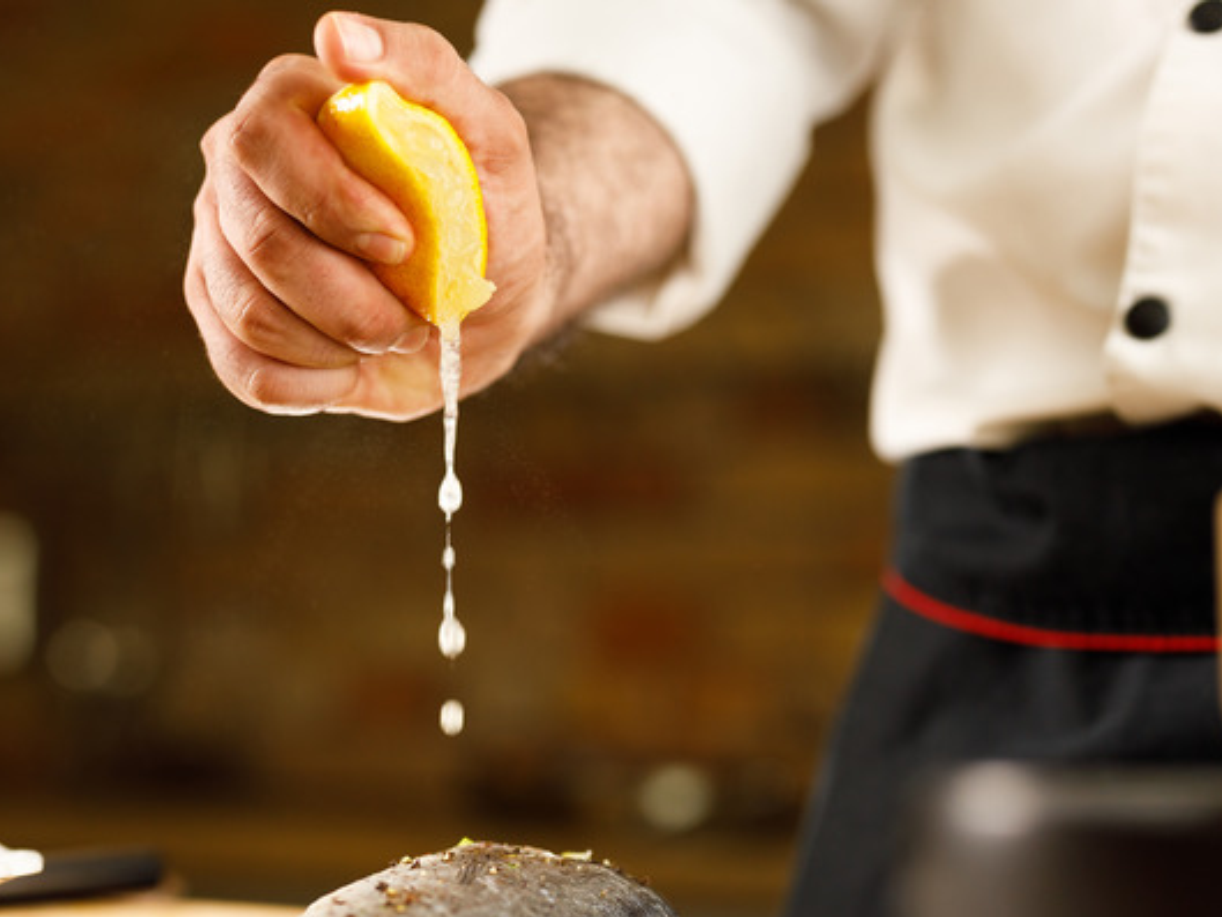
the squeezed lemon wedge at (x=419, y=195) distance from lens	81.9 cm
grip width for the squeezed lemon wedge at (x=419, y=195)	3.9 cm
